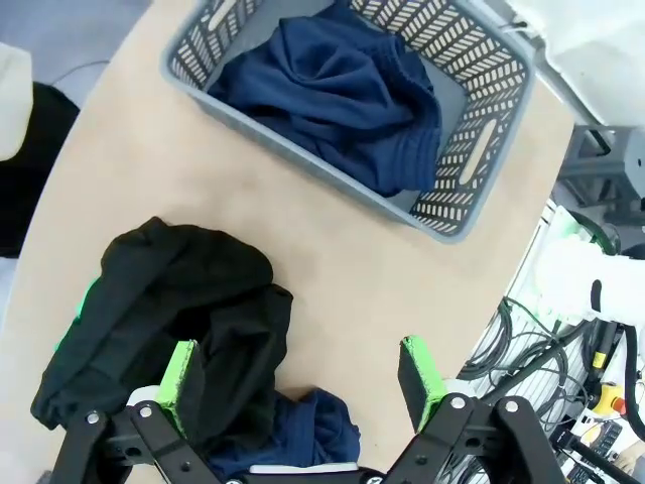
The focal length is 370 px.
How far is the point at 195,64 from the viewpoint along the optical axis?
1.020ft

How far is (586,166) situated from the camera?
1.288 meters

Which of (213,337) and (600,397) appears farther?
(600,397)

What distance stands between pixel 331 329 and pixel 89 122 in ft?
1.248

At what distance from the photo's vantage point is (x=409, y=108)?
0.290 meters

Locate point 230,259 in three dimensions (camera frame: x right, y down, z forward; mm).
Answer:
(-92, 15, 357)

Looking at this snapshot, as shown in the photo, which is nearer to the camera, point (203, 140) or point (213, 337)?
point (213, 337)

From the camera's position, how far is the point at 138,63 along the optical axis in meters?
0.350

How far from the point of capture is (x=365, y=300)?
43.4 cm

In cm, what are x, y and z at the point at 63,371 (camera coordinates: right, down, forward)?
(-24.3, 11.9, 26.8)

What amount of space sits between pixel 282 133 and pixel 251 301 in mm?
159

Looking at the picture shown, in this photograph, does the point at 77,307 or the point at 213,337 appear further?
the point at 77,307

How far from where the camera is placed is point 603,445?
2.274 feet

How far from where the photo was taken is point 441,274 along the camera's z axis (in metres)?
0.449

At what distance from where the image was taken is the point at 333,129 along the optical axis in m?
0.293

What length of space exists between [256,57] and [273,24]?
96 millimetres

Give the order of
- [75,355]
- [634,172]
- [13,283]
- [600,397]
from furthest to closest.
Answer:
[634,172], [600,397], [13,283], [75,355]

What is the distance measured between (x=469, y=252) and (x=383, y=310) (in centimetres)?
13.7

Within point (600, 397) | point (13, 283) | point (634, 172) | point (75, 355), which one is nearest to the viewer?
point (75, 355)

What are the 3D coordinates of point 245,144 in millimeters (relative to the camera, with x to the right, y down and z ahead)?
(-85, -110, 385)

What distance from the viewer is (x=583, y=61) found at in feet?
3.781

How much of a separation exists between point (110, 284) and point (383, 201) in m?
0.236

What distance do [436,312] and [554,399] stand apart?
1.864 ft
